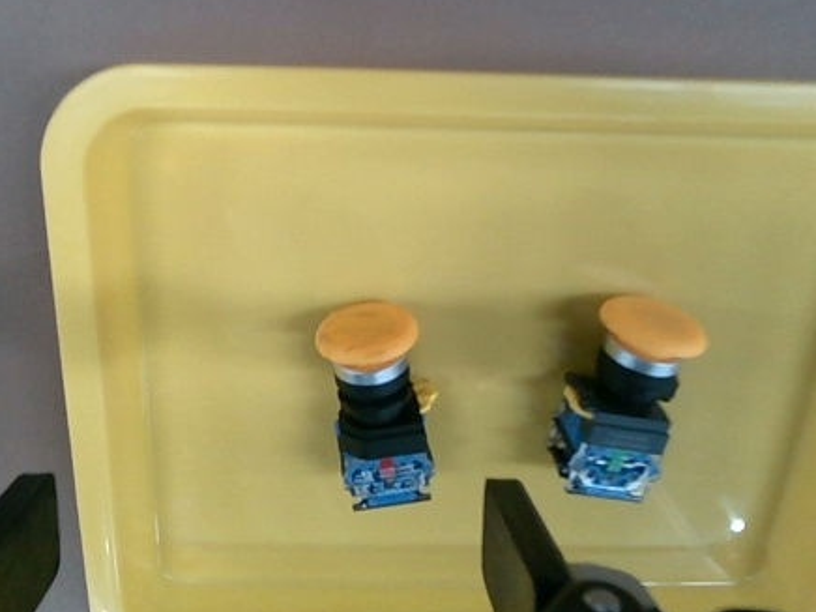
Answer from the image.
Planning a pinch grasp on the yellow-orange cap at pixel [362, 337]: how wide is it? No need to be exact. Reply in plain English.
A grasp on the yellow-orange cap at pixel [362, 337] requires a jaw opening of about 38 millimetres.
